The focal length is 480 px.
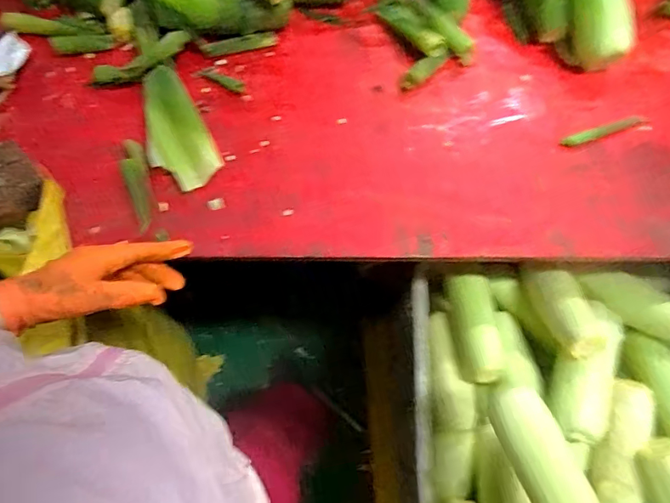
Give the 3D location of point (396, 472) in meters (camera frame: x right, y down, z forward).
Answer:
(0.163, 0.584, 1.258)

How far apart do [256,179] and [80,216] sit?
23.6cm

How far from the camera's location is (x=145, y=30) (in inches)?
28.05

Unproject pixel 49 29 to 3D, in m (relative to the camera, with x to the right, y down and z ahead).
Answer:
(-0.421, -0.329, 0.704)

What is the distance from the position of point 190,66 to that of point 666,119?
0.71 meters

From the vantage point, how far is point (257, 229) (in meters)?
0.63

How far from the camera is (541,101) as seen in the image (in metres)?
0.73

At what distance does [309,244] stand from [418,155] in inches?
8.32

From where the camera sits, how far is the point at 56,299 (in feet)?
1.41

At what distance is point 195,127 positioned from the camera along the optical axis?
64.8 cm

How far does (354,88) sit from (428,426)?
1.702 feet

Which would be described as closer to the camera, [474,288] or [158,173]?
[158,173]

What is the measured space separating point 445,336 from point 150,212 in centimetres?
46.4

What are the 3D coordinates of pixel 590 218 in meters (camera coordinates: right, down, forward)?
(0.345, -0.044, 0.644)

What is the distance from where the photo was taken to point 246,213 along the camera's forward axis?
64.2cm

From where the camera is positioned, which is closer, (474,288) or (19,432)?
(19,432)

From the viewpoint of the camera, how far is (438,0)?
747mm

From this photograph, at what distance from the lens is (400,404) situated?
1.28 m

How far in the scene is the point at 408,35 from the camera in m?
0.75

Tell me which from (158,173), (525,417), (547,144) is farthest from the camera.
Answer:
(547,144)

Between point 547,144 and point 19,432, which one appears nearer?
point 19,432

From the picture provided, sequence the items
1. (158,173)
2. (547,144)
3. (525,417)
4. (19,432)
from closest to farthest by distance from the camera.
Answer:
(19,432)
(525,417)
(158,173)
(547,144)

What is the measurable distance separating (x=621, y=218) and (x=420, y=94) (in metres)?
0.33
